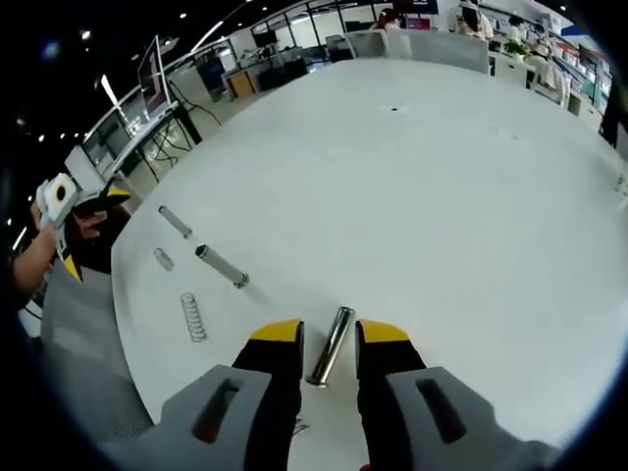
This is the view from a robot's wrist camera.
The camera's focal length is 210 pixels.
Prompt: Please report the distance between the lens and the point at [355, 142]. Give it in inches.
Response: around 10 in

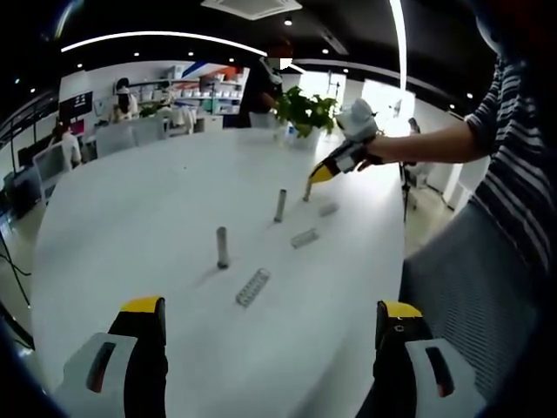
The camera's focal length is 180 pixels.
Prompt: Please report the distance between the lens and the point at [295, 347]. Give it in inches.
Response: around 6 in

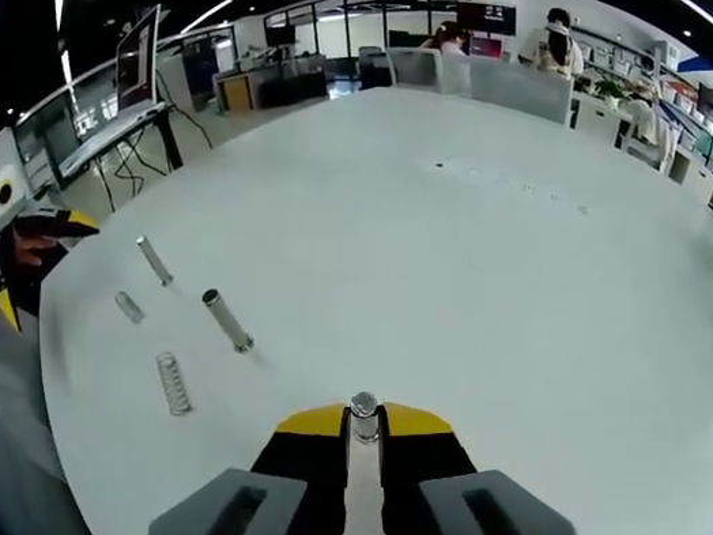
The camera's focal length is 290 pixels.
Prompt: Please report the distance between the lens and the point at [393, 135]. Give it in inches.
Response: around 19 in

